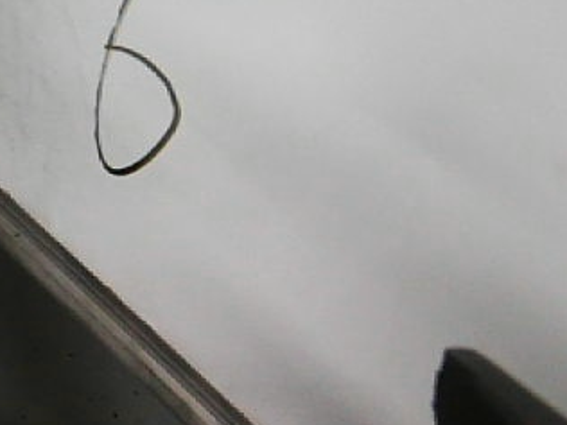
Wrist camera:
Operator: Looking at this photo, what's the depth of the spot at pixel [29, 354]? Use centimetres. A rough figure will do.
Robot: Roughly 121 centimetres.
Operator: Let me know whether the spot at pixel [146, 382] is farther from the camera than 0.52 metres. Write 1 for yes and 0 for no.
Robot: 0
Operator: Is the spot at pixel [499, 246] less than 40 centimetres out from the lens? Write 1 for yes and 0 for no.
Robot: 1
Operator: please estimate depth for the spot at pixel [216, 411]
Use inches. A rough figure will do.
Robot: Estimated at 11 inches.
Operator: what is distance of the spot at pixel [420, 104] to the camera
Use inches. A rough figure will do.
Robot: Roughly 9 inches from the viewpoint.
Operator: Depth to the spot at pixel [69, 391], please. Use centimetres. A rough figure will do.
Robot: Looks like 119 centimetres.
